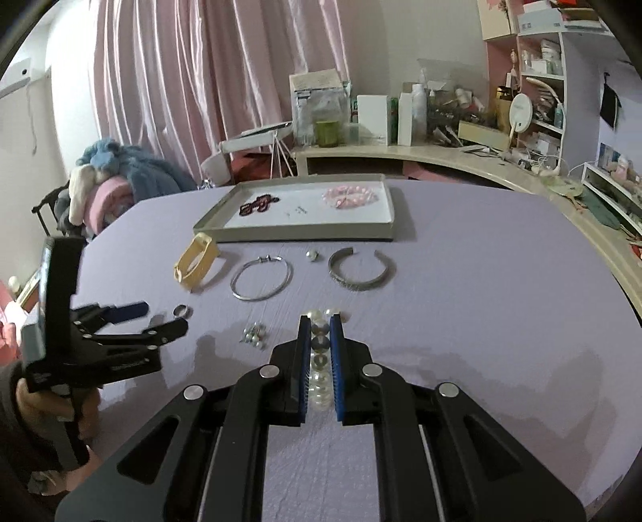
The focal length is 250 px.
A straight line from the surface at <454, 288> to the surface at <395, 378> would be 0.202 m long.
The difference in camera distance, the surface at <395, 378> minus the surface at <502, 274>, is -0.166 m.
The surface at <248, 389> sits 0.068 m from the camera.
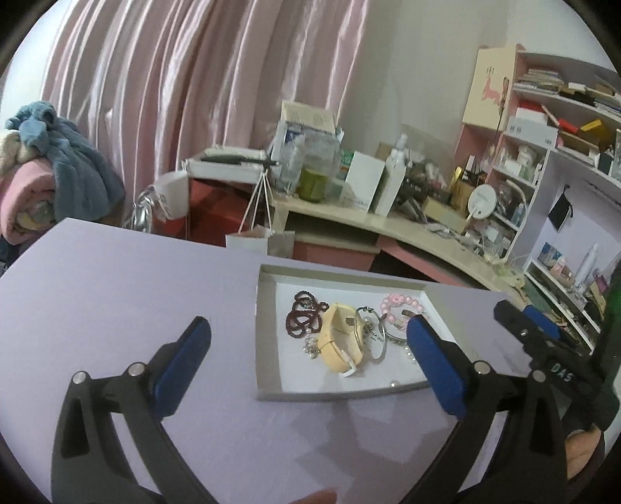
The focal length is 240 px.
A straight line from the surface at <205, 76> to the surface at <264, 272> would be 0.877 m long.
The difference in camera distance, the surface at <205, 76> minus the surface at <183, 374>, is 0.606 m.
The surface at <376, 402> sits 0.212 m from the camera.
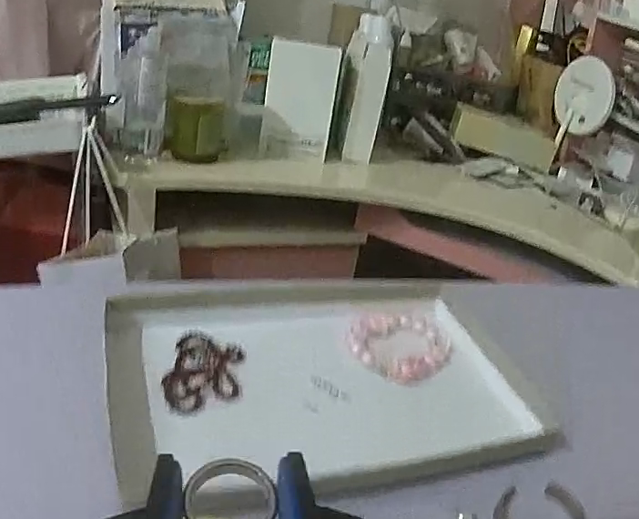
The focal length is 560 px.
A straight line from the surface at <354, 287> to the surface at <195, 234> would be 0.392 m long.
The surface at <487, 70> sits 1.183 m from the camera.
